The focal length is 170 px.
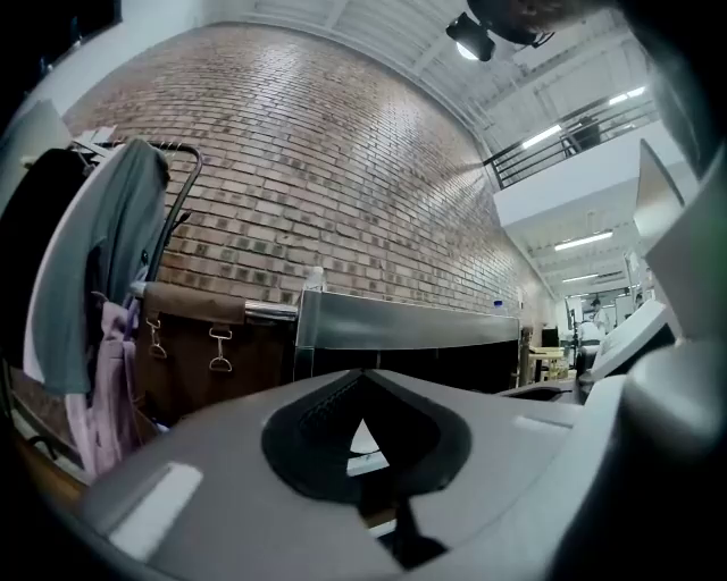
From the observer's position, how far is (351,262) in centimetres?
79.2

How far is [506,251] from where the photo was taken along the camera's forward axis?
1.981 m

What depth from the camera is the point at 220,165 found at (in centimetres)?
53.9

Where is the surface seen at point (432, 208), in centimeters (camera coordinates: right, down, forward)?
(52.8, -60.6, 119.3)

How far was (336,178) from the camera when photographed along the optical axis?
0.820m

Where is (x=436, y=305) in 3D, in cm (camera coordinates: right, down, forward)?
(46.8, 11.9, 103.7)

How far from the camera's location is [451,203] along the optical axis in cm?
136.5

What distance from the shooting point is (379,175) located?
3.211 ft

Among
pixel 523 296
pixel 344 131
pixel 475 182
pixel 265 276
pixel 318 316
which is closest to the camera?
pixel 318 316

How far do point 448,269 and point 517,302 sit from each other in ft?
6.051

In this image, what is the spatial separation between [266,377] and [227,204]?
71.1cm

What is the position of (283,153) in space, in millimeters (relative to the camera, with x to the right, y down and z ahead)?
(-403, -677, 691)

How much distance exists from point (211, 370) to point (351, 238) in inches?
29.08

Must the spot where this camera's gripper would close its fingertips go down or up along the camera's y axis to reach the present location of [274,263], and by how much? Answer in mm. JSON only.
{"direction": "up", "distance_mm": 145}

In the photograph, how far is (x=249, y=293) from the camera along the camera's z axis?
567 mm

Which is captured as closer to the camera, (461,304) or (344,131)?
(344,131)

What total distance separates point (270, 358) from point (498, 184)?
13.412ft

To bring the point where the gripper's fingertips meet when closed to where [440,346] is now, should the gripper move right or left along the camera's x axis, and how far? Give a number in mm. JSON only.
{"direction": "right", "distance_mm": 141}

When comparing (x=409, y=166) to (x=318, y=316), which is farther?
(x=409, y=166)

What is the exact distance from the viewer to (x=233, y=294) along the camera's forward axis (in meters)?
0.536

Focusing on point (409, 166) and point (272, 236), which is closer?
point (272, 236)

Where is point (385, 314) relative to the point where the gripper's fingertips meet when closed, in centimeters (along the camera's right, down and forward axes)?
(2.8, -0.9, 15.7)

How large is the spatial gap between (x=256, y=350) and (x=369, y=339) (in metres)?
0.166

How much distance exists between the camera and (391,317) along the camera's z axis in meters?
0.270

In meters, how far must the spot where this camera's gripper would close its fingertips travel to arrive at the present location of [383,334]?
0.153

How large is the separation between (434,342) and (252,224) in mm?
744

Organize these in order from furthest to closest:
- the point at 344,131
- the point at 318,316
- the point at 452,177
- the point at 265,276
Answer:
the point at 452,177
the point at 344,131
the point at 265,276
the point at 318,316
